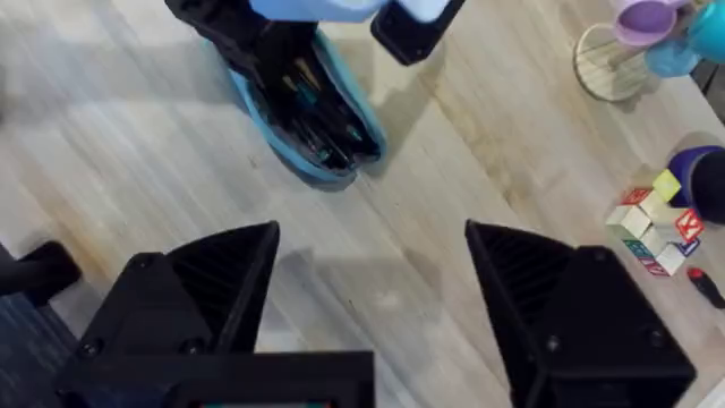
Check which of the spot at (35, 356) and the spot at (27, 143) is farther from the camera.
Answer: the spot at (35, 356)
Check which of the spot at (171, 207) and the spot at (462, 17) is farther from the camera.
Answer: the spot at (462, 17)
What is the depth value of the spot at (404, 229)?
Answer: 47.1 centimeters
